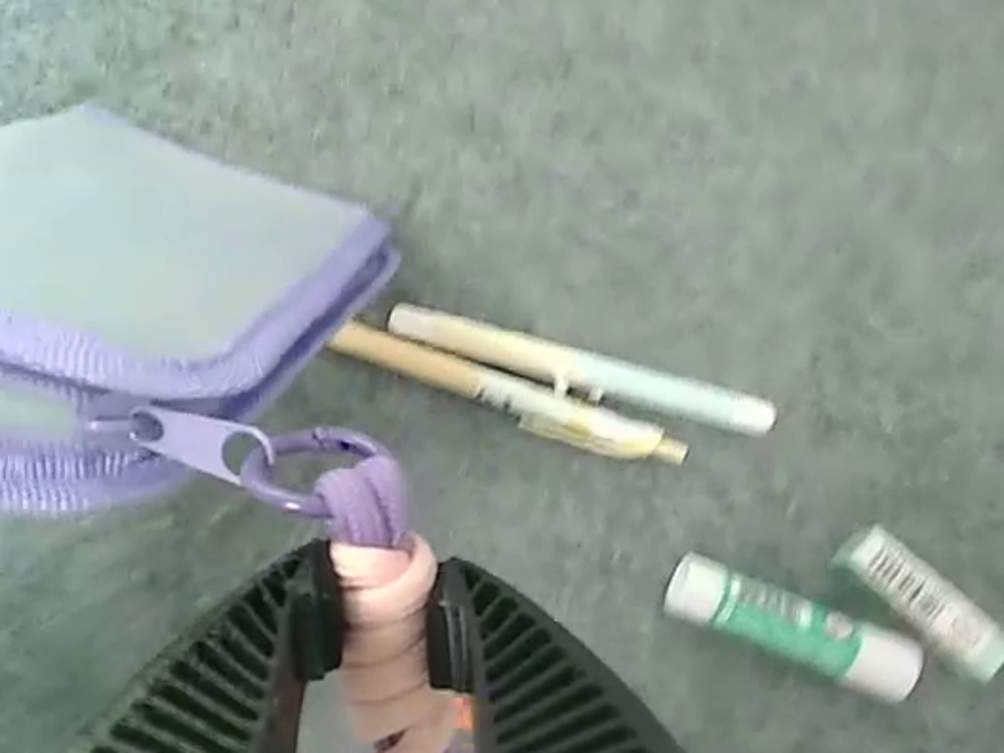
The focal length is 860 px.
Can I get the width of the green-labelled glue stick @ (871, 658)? 2.1 centimetres.
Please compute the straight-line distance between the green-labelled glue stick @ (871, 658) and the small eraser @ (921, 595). 2.9 centimetres.
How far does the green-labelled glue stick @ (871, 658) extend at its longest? 8.3 centimetres.
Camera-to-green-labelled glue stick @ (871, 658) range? 28.0 centimetres.
